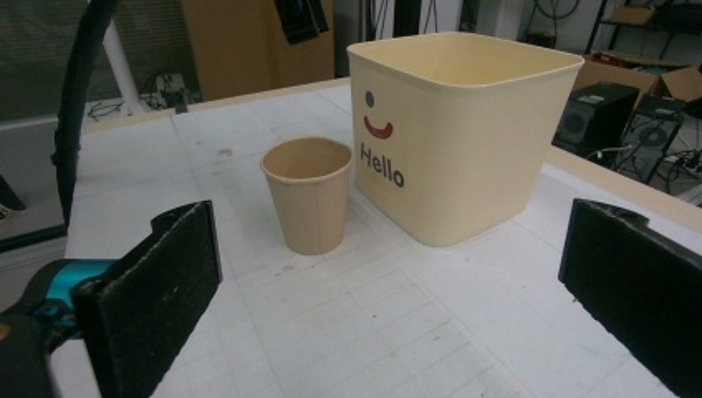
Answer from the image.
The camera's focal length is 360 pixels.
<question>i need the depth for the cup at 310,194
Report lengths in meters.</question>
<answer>roughly 0.267 m</answer>
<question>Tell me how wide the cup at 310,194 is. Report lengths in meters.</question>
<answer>roughly 0.060 m</answer>
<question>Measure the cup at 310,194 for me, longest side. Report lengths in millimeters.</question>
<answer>roughly 101 mm</answer>
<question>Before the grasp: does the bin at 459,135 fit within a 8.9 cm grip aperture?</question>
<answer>no</answer>
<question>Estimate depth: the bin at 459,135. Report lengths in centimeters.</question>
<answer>roughly 25.4 cm</answer>
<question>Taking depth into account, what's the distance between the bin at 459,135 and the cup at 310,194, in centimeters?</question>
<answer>roughly 11.5 cm</answer>
